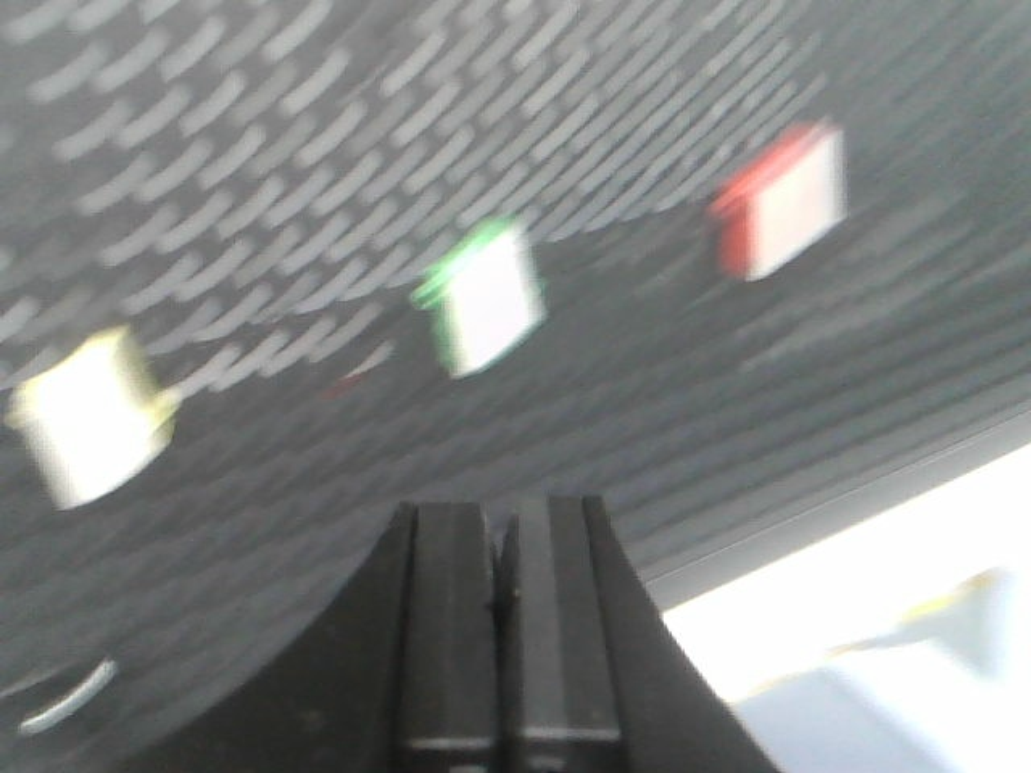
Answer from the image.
Before I do anything, I need to know how wide the red-edged white switch at (783, 202) is. Reply in plain English. Answer: I'd say 6.8 cm.
Let's figure out how wide the green-edged white switch at (482, 300) is. Reply in plain English. Answer: Just about 4.7 cm.
how far away is the dark perforated board from the camera in this shot
Reply in plain English. Answer: About 24.8 cm.
Compare the pale yellow block with the green-edged white switch at (482, 300): which one is closer to the camera? Reply in plain English. Answer: The pale yellow block is nearer the lens.
